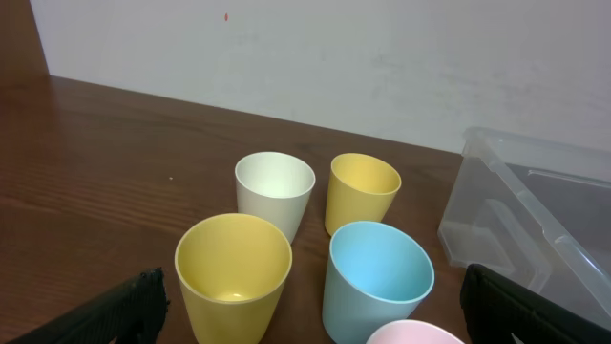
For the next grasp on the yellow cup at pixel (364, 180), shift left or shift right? right
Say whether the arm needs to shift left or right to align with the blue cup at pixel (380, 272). right
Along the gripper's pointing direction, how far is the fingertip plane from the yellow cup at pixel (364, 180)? 248 mm
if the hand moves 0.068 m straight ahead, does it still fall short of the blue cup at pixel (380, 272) yes
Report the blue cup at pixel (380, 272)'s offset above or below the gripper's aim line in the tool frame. down: 126 mm
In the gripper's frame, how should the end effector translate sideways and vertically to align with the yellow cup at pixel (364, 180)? right: 66 mm, down: 93 mm
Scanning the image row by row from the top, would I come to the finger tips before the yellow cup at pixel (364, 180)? no
